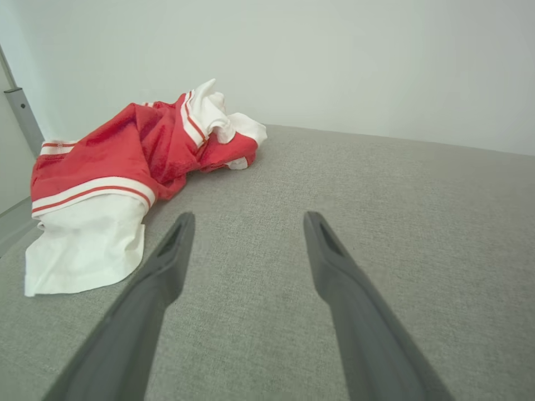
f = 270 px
**Taking min over x of the image's centre point and the bundled red-and-white garment at pixel [103, 176], which would be picked, the object or the centre?**
The object.

**Is it true that the grey cushion at pixel [467, 224] is anywhere but the right half of the image?**
No.

